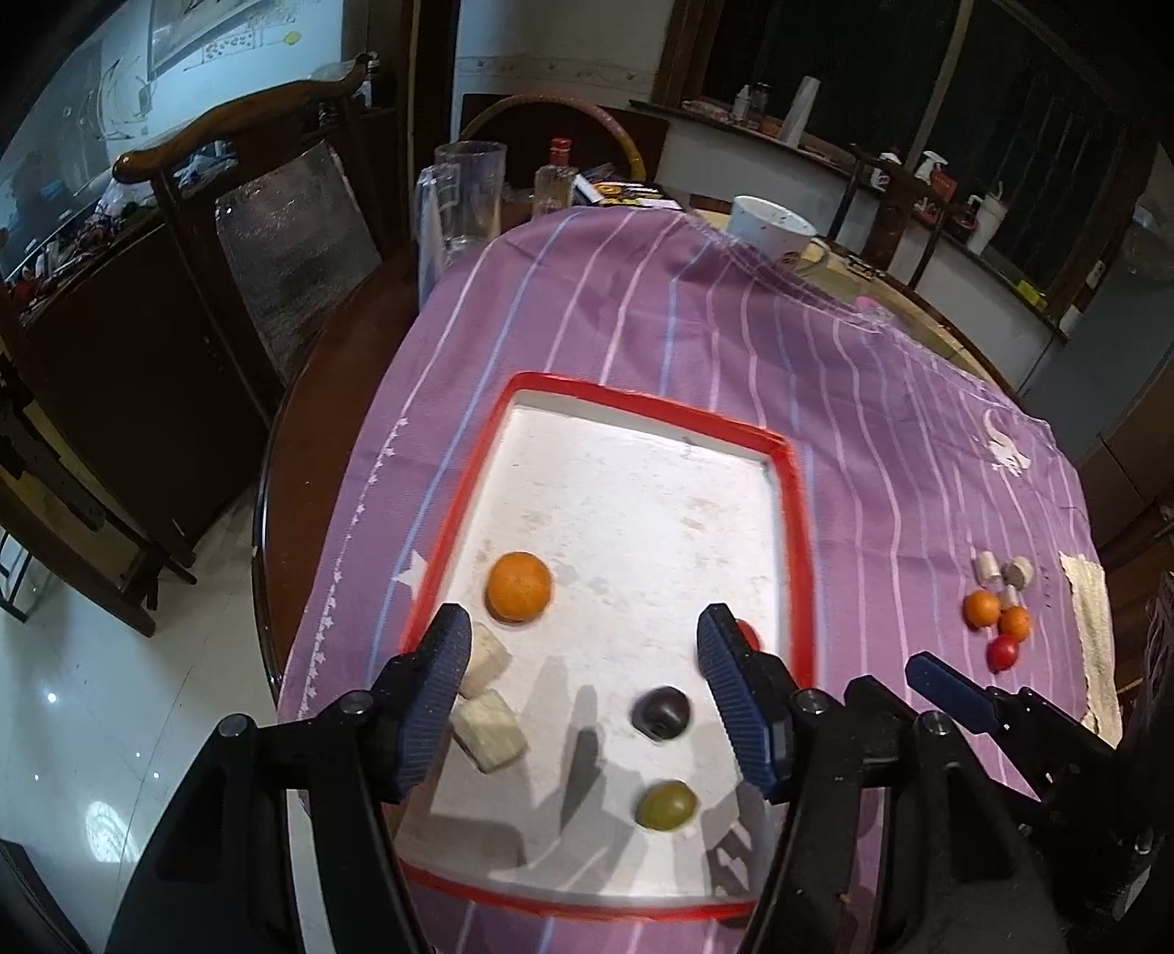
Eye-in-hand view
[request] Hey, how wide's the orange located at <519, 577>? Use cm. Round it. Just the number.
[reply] 3
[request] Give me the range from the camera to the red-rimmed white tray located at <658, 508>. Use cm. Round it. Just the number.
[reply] 28
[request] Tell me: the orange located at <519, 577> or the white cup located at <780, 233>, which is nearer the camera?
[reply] orange
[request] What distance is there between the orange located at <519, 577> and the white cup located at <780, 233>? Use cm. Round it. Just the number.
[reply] 44
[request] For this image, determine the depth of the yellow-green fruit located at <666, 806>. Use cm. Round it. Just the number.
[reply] 17
